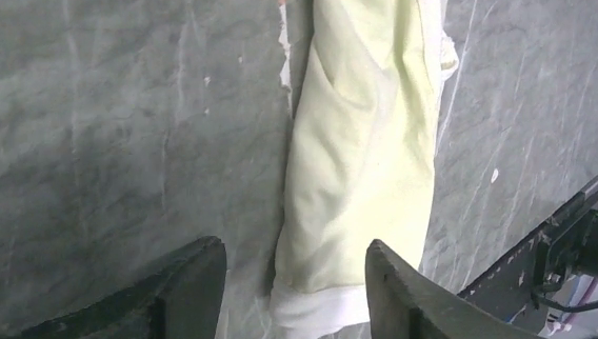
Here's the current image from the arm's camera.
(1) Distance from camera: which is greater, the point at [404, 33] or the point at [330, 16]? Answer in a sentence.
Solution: The point at [404, 33] is further away.
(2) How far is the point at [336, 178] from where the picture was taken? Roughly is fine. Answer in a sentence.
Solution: Its depth is about 16 centimeters.
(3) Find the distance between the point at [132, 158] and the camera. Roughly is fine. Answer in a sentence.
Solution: The point at [132, 158] sits about 13 centimeters away.
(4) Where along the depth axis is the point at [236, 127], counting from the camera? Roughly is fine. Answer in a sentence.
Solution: The camera is 15 centimeters from the point at [236, 127].
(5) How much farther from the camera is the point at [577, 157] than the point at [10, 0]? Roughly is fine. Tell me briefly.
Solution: Close to 31 centimeters.
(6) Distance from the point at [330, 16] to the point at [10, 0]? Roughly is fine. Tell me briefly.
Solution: Estimated: 9 centimeters.
